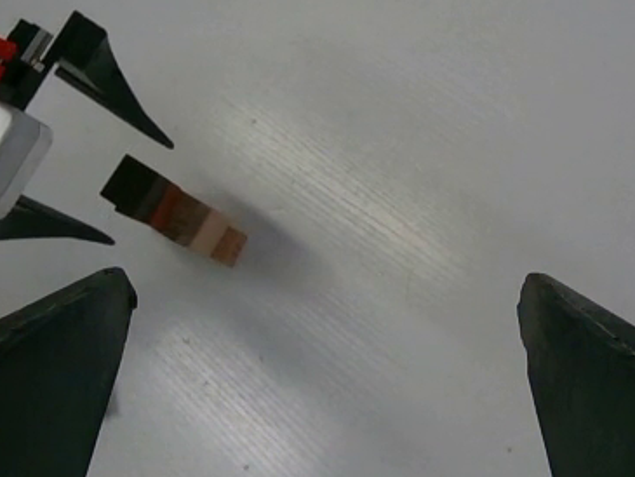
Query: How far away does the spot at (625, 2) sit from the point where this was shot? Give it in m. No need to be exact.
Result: 0.43 meters
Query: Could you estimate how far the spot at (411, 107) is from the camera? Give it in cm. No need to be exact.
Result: 46 centimeters
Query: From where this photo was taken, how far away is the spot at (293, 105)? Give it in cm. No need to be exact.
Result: 49 centimeters
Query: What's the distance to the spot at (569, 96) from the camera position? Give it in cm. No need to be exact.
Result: 43 centimeters
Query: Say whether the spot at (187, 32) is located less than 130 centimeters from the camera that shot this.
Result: Yep
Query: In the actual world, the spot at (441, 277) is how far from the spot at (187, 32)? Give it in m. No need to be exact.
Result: 0.28 meters
